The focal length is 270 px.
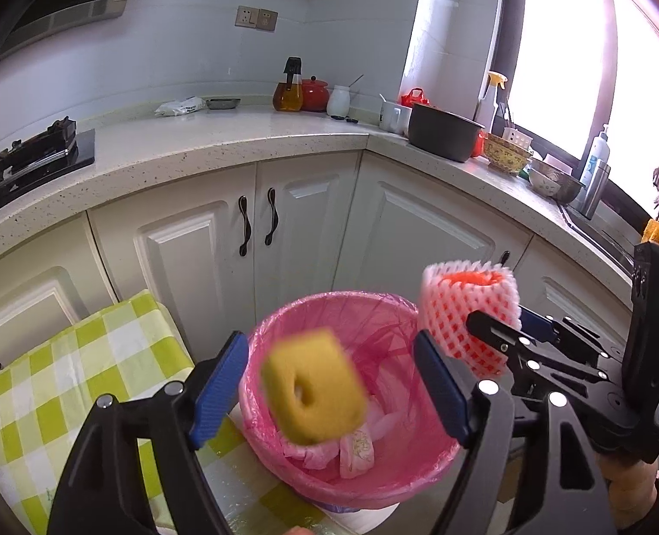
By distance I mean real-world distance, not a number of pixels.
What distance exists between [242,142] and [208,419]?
378 millimetres

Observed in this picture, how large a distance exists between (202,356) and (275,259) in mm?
306

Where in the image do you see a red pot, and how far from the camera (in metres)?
(314, 94), 0.768 metres

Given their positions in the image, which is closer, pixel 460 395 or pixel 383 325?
pixel 460 395

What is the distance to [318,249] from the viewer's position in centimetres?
73.5

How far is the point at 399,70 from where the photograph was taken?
64.4 centimetres

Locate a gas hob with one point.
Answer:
(35, 154)

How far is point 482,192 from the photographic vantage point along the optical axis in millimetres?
443

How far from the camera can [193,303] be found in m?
0.48

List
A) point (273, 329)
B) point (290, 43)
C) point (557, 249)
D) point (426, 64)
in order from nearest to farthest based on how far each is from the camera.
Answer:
point (273, 329)
point (557, 249)
point (426, 64)
point (290, 43)

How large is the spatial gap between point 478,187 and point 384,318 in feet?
1.09

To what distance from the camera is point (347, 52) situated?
71.6 cm

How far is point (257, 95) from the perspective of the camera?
0.85 metres

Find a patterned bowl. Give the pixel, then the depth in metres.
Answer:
(507, 158), 0.559 metres

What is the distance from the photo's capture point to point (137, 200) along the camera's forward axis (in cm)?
29.6

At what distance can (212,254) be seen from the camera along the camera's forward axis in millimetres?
464

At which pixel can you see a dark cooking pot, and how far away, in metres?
[443,132], 0.482 metres

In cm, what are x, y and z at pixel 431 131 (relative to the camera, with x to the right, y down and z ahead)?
(22.1, -29.7, 49.6)

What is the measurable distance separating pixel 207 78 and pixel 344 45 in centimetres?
50.0

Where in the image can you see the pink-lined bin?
[285,453]

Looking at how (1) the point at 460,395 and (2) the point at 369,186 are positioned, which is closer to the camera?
(1) the point at 460,395

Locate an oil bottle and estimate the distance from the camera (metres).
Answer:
(288, 93), 0.687 metres

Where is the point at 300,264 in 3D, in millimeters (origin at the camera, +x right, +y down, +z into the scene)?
(-76, -8, 705)
